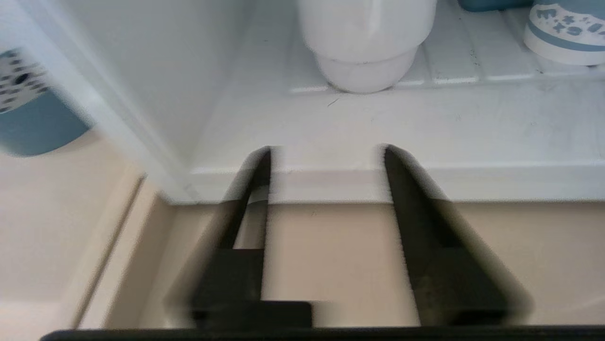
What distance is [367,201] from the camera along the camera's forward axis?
7.70 inches

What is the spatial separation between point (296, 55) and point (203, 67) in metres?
0.074

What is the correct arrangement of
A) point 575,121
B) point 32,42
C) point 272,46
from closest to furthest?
point 32,42 → point 575,121 → point 272,46

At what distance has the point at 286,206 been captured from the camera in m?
0.224

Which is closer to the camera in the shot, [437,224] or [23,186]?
[437,224]

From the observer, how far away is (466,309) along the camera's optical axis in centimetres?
6.8

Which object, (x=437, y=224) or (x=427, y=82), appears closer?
(x=437, y=224)

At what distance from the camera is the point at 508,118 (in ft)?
0.568

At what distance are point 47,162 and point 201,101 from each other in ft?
0.755

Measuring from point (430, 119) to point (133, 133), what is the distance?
16.9 centimetres

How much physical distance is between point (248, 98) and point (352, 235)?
0.396ft

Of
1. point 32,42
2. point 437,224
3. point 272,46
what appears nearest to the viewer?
point 437,224

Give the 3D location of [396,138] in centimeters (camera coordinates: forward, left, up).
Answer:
(18.0, -5.5, 1.9)

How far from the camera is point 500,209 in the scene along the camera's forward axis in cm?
19.3

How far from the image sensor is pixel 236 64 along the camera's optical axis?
0.242 meters

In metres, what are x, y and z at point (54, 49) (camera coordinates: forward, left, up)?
(0.126, 0.104, 0.050)

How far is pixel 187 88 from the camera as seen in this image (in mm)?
188

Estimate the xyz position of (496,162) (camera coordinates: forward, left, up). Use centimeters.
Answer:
(16.4, -10.4, 0.4)

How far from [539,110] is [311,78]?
0.141 metres

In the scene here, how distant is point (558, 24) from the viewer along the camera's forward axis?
17.6cm

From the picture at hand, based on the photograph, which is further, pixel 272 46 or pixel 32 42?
pixel 272 46

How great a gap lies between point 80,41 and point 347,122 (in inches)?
5.48

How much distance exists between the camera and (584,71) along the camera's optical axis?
0.180m
